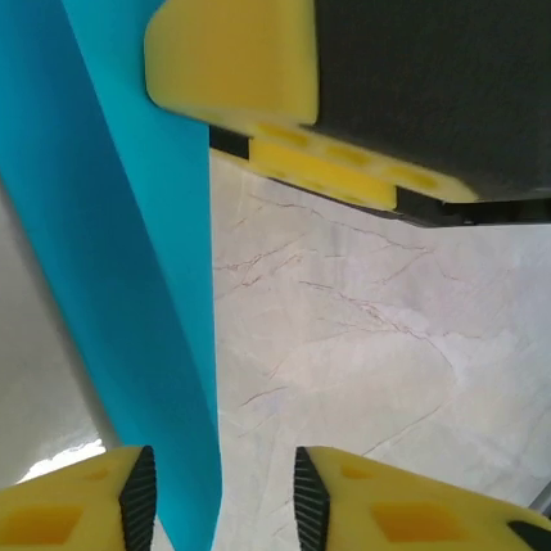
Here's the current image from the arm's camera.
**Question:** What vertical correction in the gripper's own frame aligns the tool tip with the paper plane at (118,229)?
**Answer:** 3.7 centimeters up

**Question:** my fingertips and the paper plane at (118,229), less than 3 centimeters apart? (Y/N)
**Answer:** N

